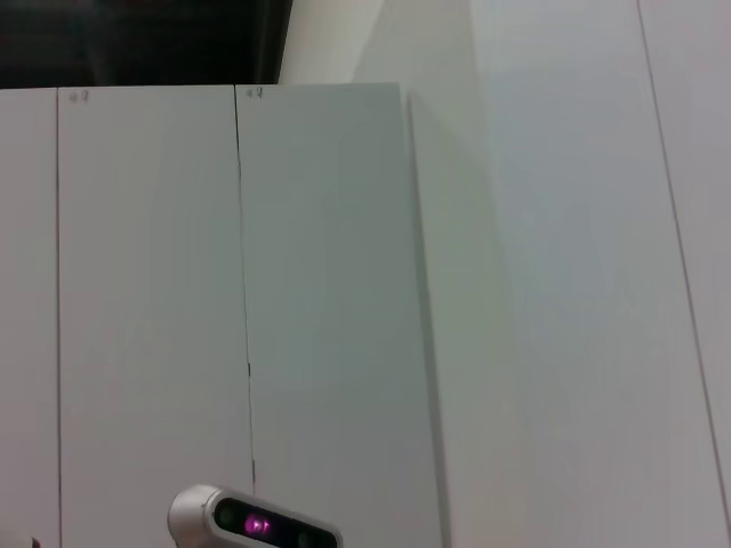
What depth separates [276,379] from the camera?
1.389 meters

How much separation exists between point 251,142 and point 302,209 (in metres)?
0.186

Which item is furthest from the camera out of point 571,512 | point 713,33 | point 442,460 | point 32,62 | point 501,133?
point 32,62

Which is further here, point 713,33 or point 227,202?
point 227,202

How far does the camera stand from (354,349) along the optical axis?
55.08 inches

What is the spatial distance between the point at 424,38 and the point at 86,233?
0.787 metres

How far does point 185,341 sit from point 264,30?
2274mm

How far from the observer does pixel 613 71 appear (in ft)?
2.363

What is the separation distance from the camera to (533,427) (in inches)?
36.32

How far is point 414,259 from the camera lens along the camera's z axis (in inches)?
56.32

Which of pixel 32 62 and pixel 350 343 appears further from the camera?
pixel 32 62

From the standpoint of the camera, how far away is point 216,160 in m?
1.477

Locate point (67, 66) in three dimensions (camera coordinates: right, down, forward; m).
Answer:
(-1.863, -1.279, 4.263)

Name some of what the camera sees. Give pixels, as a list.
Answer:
- pink light (254,524)

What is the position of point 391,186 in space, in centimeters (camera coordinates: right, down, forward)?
(3.8, -19.1, 146.9)

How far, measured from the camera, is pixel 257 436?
1.370 meters

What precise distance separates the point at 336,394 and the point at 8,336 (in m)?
0.662

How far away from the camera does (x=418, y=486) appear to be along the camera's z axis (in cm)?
135.1
